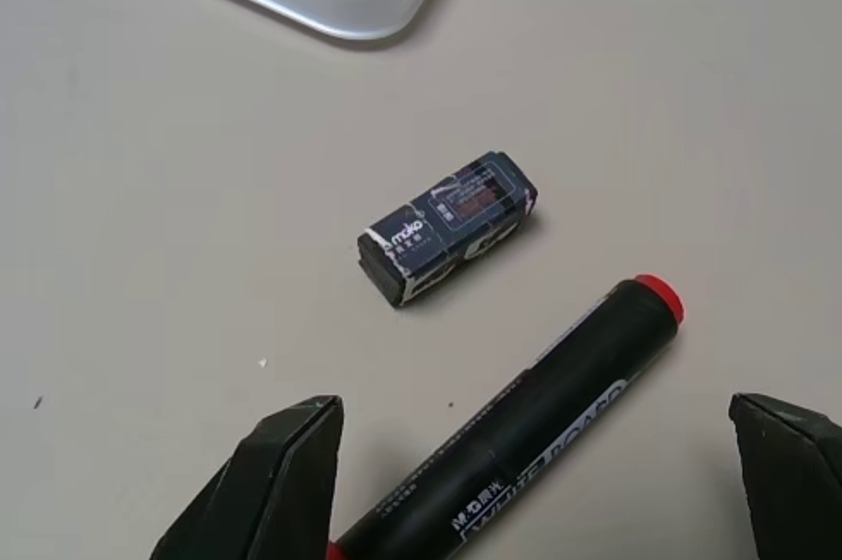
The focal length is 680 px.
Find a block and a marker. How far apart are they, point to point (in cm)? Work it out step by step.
Block: at (445, 227), depth ≈ 15.6 cm
Marker: at (511, 426), depth ≈ 14.3 cm
Gap in the image plane ≈ 4.7 cm
Depth gap = 15.6 - 14.3 = 1.3 cm
Total distance = √(gap in the image plane² + depth gap²) = √(4.7² + 1.3²) = 4.9 cm
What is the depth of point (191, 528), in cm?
8.3
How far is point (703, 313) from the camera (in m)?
0.168
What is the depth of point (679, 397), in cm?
16.2
